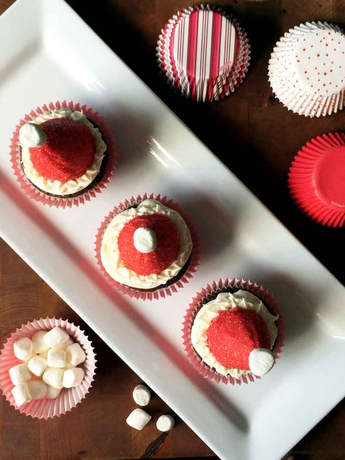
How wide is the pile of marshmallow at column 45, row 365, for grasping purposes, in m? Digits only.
0.056

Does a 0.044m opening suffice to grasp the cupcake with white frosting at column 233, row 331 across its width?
no

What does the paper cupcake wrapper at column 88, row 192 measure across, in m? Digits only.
0.071

